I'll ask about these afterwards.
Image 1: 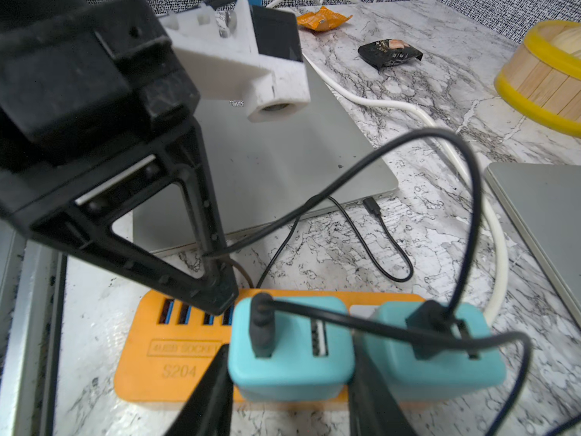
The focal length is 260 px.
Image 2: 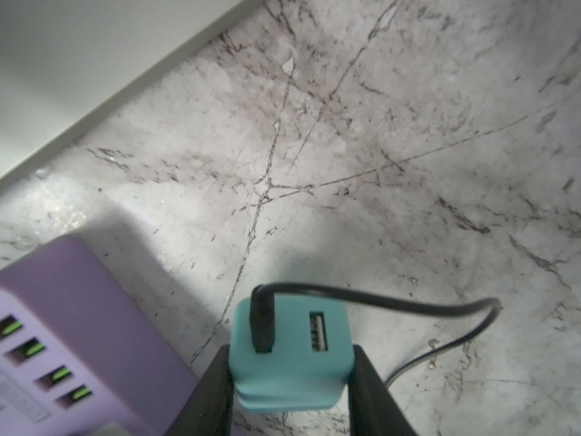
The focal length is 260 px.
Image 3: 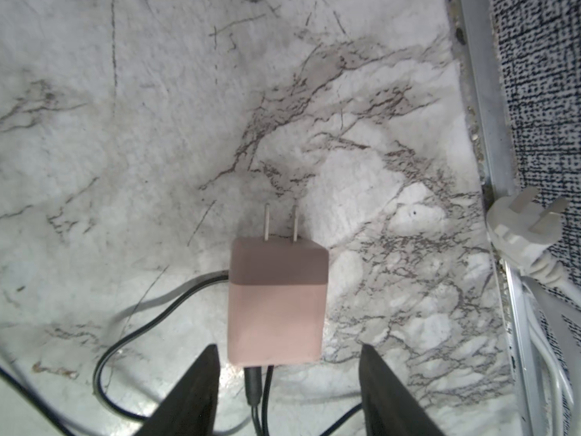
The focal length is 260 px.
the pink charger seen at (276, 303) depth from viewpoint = 4 in
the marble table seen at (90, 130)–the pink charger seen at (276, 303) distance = 4 in
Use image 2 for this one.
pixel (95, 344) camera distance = 4 in
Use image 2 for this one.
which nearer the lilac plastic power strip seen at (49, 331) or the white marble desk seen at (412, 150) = the lilac plastic power strip
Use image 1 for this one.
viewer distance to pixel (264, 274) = 7 in
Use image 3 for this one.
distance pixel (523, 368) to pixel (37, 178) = 12 in
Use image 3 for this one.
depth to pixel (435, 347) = 6 in
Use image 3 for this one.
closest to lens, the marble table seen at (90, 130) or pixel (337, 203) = the marble table seen at (90, 130)
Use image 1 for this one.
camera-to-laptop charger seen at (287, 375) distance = 3 in
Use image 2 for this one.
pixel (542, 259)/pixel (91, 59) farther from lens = pixel (542, 259)
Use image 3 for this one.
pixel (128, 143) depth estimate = 4 in
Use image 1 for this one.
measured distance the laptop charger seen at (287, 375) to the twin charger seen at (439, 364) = 2 in
